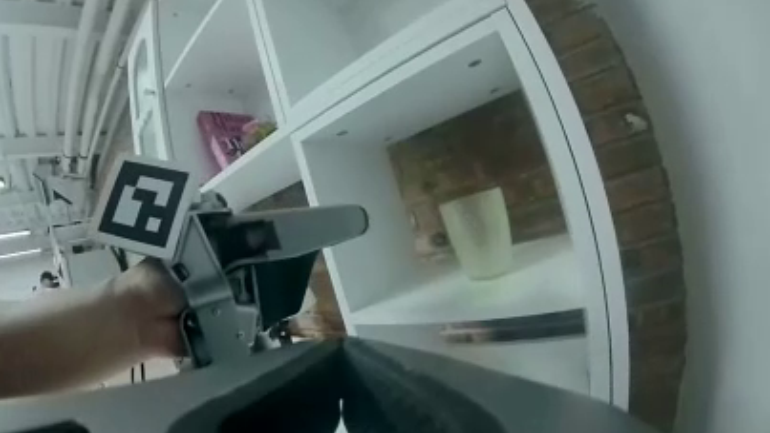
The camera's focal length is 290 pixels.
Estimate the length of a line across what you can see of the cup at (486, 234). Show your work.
Physical span ≈ 7.0 cm
Edges: (450, 245), (509, 228)
Span in pixels = sqrt((509 - 450)^2 + (245 - 228)^2) = 61 px
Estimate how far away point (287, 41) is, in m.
0.398
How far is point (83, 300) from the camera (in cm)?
15.2
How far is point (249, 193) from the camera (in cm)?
68.4
